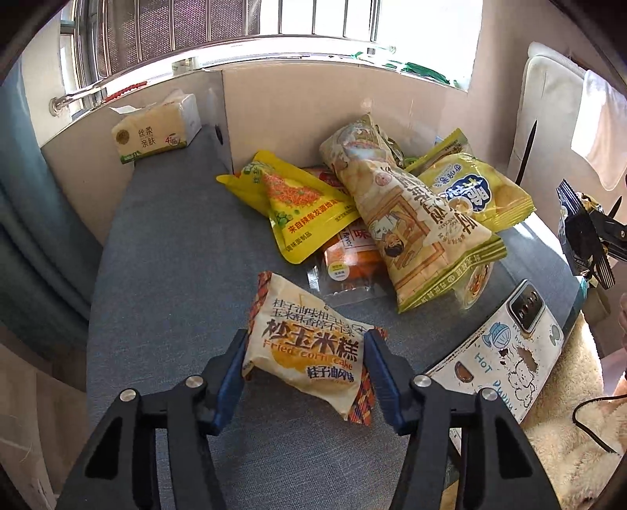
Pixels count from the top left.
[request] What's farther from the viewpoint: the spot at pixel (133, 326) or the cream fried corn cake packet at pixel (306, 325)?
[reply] The spot at pixel (133, 326).
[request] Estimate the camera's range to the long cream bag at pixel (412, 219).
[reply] 12.9 centimeters.
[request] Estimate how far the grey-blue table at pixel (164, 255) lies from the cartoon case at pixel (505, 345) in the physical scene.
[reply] 26.2 centimeters.
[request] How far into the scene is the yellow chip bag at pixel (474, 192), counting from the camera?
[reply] 14.6 centimeters.
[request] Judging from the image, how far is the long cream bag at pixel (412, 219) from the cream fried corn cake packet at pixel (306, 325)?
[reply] 8.4 centimeters.
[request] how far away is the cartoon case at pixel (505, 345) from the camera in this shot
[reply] 11.8 centimeters.
